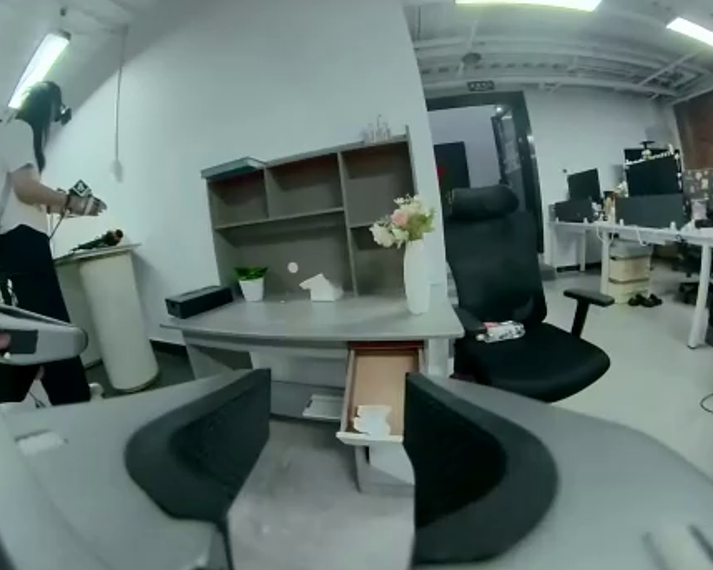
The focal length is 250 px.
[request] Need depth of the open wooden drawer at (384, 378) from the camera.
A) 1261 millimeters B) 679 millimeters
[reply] B) 679 millimeters
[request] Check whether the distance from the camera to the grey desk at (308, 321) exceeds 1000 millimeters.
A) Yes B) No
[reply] B) No
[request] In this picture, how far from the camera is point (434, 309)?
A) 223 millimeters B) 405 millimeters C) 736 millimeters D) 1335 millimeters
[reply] C) 736 millimeters
